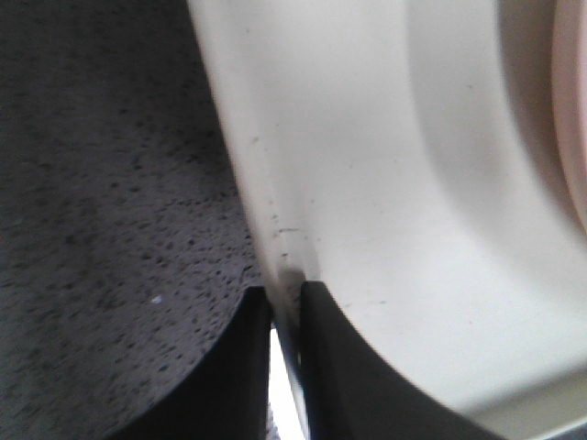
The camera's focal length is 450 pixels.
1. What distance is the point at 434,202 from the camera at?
Looks like 15.1 cm.
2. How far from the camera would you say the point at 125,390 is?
The point at 125,390 sits about 18.2 cm away.
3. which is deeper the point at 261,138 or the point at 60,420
That's the point at 60,420.
